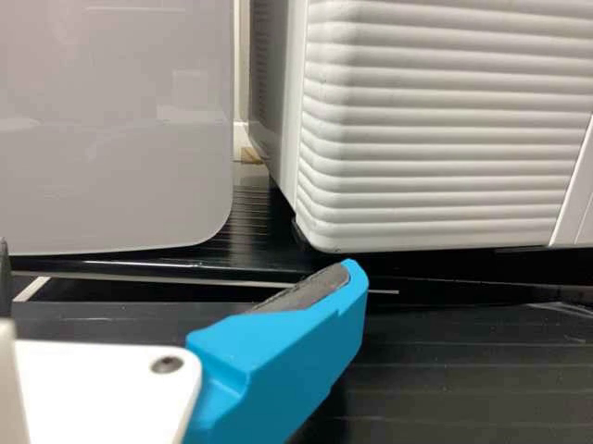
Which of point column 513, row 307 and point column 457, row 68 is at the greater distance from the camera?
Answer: It's point column 513, row 307.
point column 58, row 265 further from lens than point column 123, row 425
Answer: Yes
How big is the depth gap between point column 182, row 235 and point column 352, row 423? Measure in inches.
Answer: Something like 3.9 inches.
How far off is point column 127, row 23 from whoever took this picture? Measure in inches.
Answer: It's roughly 8.8 inches from the lens.
